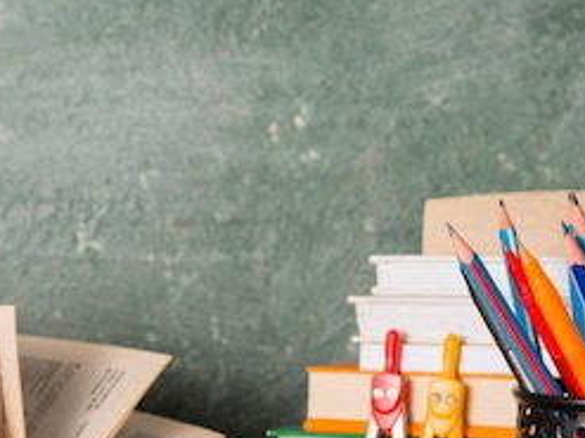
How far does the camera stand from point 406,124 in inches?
54.5

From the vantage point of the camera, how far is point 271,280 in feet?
4.57

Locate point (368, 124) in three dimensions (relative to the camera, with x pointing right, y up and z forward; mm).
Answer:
(63, 78, 1387)

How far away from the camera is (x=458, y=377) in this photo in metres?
1.06

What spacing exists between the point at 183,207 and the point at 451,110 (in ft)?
0.77

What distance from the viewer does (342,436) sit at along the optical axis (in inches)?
43.2

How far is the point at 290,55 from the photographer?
54.7 inches

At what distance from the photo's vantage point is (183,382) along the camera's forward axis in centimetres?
139

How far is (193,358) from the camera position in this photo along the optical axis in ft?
4.56

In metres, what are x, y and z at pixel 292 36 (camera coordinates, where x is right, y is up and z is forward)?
(0.00, 0.15, 1.39)

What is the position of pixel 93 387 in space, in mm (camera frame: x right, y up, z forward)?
(-143, -121, 1201)

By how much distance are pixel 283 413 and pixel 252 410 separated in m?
0.03

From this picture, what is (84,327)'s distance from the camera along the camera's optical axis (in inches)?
54.8

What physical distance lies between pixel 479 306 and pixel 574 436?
0.32 ft

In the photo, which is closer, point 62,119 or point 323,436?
point 323,436

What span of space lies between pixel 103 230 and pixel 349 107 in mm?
229

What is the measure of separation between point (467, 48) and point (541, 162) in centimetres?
11

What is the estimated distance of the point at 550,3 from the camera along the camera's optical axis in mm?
1382

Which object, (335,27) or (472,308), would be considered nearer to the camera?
(472,308)

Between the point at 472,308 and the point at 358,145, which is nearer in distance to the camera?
the point at 472,308

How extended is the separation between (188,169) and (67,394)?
26cm
